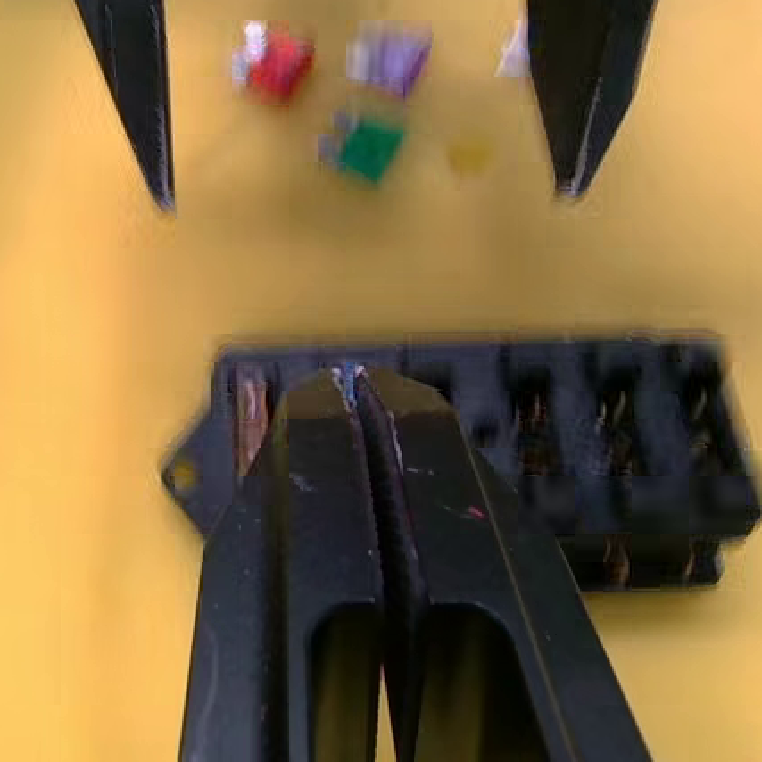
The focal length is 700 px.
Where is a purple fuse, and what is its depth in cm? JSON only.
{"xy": [386, 57], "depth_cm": 18.7}
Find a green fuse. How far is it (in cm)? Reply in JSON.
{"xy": [363, 147], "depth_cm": 17.4}
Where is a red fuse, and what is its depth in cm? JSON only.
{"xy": [275, 57], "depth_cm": 18.0}
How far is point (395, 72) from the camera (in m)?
0.185
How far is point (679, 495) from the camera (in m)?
0.112
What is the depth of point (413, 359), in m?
0.121
